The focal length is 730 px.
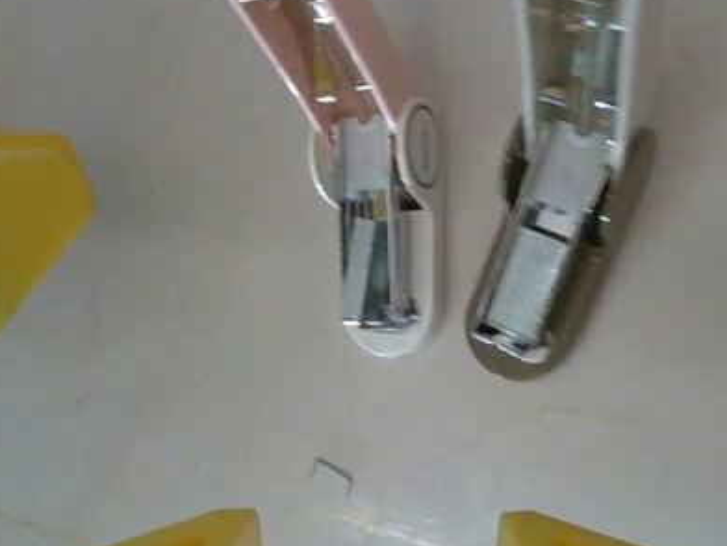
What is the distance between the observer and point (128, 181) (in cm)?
24.9

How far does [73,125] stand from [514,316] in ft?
0.59

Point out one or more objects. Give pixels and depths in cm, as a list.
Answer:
- grey-white stapler (562, 173): 16.0 cm
- pink stapler (360, 229): 18.5 cm

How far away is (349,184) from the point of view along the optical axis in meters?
0.18

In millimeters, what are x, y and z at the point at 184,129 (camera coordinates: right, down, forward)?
(-58, -47, 237)

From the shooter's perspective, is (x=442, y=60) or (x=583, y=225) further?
(x=442, y=60)

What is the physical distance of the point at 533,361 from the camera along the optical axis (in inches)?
6.75

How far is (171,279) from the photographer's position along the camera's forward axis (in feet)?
0.78

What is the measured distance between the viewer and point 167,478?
23.9cm

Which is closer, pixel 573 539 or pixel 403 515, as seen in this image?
pixel 573 539

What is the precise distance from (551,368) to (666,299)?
3.2cm

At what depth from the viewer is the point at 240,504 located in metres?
0.23

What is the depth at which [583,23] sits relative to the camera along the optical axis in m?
0.13

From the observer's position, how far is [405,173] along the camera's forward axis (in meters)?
0.18

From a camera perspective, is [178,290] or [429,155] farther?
[178,290]

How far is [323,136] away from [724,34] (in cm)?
9.6

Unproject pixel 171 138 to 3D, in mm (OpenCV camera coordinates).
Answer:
(-63, -44, 240)

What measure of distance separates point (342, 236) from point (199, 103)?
0.08 metres
